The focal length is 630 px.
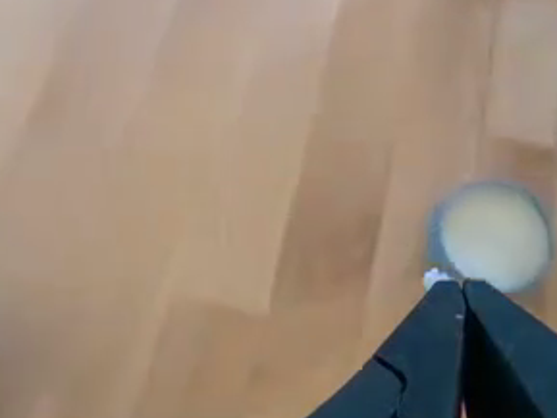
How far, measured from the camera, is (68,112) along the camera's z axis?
0.35 m

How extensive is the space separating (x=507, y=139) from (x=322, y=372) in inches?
6.52

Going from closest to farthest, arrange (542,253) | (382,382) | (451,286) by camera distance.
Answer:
(382,382) → (451,286) → (542,253)

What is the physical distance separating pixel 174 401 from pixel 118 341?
3.9cm

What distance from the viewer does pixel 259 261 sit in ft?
1.06

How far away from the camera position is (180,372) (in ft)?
1.01

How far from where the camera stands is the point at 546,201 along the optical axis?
1.073 feet

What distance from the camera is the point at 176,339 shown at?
1.023 ft

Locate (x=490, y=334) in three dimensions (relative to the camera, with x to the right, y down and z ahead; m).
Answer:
(0.028, 0.017, 0.079)

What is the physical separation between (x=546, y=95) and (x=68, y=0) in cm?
28.1

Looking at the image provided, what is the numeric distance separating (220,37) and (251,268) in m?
0.14

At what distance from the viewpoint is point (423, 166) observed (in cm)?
33.7

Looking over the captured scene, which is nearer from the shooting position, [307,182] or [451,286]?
[451,286]

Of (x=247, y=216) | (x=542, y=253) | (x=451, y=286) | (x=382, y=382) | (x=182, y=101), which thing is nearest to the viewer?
(x=382, y=382)

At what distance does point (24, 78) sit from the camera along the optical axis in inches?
14.24

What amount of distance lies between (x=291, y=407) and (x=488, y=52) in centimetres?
23.1

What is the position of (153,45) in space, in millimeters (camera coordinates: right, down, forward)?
(-68, -92, 367)

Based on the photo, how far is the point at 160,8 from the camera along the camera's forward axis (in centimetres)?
37.5

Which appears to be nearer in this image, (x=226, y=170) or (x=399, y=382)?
(x=399, y=382)

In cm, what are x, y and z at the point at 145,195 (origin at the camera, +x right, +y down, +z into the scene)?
(-6.6, -0.7, 33.7)

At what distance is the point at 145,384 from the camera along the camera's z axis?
1.003ft

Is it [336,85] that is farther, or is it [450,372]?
[336,85]

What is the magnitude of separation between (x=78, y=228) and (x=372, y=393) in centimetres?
28.8
